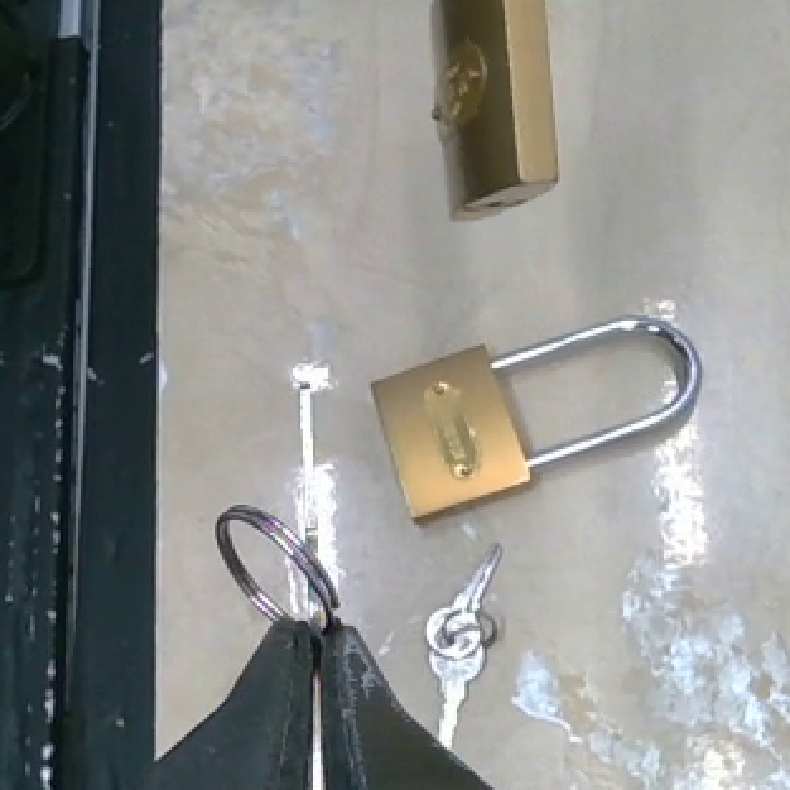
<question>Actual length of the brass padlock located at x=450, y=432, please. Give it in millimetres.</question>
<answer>115mm</answer>
